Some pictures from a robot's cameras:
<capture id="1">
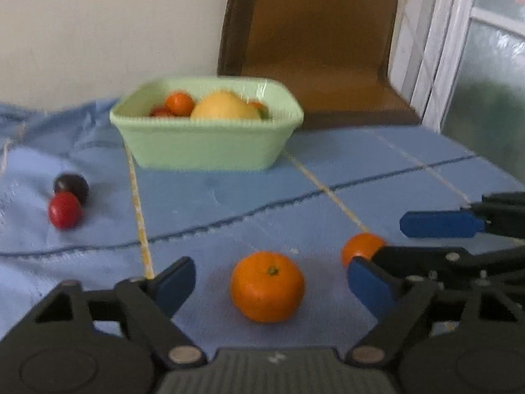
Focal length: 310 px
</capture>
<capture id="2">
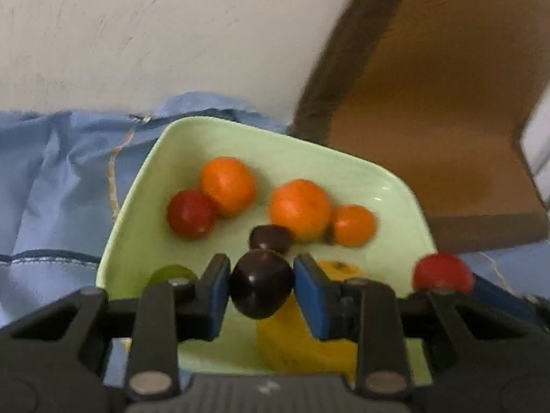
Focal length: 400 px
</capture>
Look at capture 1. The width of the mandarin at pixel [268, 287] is 4 cm.
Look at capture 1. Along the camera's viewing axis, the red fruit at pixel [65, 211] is 17 cm out.
